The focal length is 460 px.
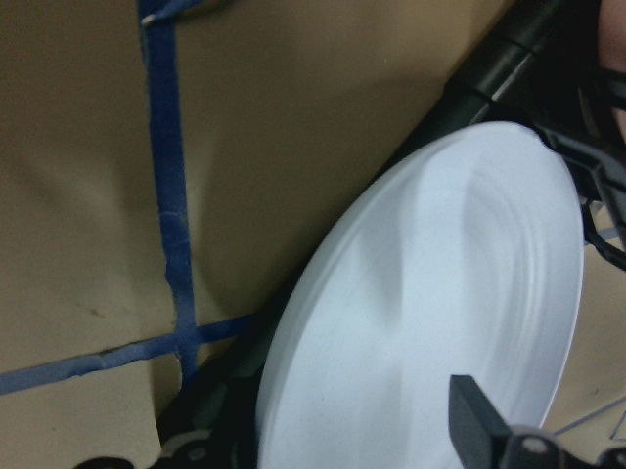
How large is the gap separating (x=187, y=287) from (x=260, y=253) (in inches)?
1.32

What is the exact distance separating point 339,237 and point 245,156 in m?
0.051

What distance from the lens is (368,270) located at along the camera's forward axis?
0.181 meters

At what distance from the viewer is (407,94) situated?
0.192m

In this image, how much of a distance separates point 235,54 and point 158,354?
0.423ft

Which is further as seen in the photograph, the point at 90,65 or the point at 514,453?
the point at 90,65

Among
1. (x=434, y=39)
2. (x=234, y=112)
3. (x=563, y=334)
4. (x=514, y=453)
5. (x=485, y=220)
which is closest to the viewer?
(x=514, y=453)

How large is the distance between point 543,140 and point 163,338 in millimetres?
173

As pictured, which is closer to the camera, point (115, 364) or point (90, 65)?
point (90, 65)

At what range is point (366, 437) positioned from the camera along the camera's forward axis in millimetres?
215

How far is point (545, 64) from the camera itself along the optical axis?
18.2 cm

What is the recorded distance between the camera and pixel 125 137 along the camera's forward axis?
150 mm

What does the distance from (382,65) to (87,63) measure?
0.105m

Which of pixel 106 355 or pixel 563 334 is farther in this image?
pixel 563 334

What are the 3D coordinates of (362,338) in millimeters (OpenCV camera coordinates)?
(18, 45, 195)

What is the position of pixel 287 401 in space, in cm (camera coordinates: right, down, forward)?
(-1.2, 6.2, 16.8)

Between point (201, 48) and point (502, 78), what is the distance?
0.115 m

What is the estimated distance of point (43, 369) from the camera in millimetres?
178

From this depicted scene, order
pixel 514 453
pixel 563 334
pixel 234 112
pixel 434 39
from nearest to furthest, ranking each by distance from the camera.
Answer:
1. pixel 514 453
2. pixel 234 112
3. pixel 434 39
4. pixel 563 334

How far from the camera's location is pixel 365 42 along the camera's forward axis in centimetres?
17.1

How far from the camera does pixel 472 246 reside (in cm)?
21.5

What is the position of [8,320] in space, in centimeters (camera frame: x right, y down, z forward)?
(-11.2, 3.1, 16.3)

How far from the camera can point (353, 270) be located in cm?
17.7
